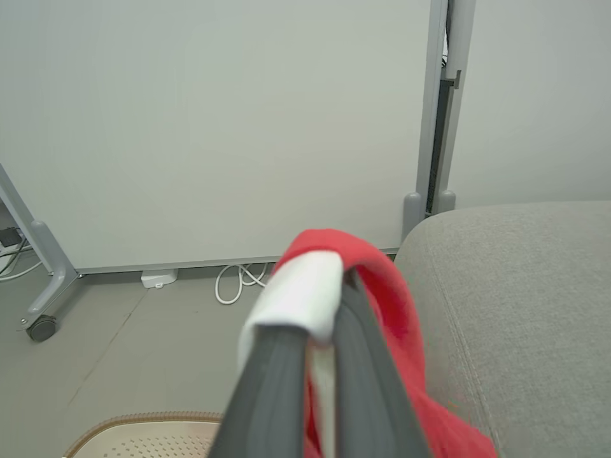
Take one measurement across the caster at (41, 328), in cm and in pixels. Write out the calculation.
True size ≈ 7.2 cm
Edge pixels: (31, 339), (54, 317)
Size in the image = √((54 − 31)² + (339 − 317)²) = 32 px
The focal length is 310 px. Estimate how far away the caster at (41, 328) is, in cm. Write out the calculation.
Distance from the camera = focal length × true size / size in the image = 310 × 7.2 / 32 = 69.8 cm
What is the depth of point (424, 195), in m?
0.745
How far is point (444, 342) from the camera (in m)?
0.304
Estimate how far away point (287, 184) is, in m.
0.722
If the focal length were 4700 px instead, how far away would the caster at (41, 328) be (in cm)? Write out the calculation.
Distance from the camera = focal length × true size / size in the image = 4700 × 7.2 / 32 = 1057.5 cm
